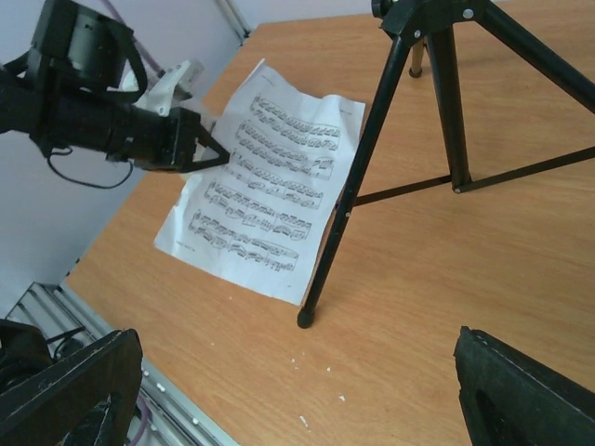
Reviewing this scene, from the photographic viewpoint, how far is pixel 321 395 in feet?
1.219

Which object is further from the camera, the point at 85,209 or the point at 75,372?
the point at 85,209

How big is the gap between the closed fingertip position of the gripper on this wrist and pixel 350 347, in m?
0.310

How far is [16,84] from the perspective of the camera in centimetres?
29.1

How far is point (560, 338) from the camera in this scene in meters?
0.309

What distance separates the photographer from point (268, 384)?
40.2cm

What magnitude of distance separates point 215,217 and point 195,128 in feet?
0.402

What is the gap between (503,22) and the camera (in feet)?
0.752

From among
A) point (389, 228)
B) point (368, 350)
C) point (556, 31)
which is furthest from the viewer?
point (556, 31)

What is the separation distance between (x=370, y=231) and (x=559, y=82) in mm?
243

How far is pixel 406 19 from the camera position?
0.228 m

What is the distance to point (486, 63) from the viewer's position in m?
0.496

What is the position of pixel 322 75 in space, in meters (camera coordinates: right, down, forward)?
(0.048, -0.256, 0.646)

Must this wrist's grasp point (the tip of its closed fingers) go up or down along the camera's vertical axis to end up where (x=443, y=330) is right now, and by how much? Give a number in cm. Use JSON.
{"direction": "down", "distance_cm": 7.3}

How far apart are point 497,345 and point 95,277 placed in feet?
2.250

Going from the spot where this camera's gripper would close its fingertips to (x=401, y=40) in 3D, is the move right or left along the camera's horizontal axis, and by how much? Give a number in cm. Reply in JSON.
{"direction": "right", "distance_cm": 6.8}

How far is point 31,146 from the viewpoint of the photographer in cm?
64.3

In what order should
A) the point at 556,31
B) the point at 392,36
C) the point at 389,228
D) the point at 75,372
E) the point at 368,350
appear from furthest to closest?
the point at 556,31 → the point at 389,228 → the point at 368,350 → the point at 392,36 → the point at 75,372

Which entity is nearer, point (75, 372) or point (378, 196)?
point (75, 372)

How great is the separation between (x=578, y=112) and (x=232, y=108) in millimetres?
420

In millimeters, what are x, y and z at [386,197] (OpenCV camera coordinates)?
(114, -29, 457)

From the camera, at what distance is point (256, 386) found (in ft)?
1.336

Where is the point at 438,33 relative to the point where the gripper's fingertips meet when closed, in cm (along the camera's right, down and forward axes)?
(10.0, -16.5, 16.0)

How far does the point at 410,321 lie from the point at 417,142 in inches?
9.37

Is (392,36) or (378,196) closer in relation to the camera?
(392,36)

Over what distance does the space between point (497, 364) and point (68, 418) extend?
0.276 feet

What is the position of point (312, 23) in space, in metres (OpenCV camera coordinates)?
(0.037, -0.406, 0.749)
